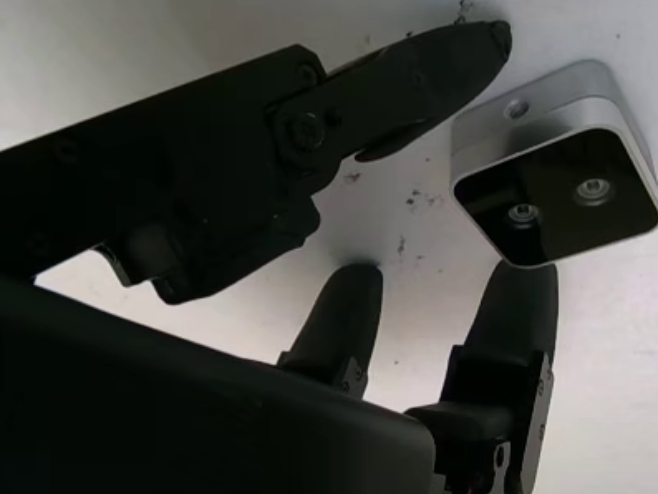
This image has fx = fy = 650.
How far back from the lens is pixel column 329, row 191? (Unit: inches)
Approx. 8 in.
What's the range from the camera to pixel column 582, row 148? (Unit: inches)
Approx. 6 in.
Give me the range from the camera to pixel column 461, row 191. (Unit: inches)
Approx. 6 in.
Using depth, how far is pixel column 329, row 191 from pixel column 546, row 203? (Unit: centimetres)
Approx. 7 cm.
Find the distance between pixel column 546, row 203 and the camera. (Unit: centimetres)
Approx. 16 cm.
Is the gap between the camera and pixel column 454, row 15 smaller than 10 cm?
No.
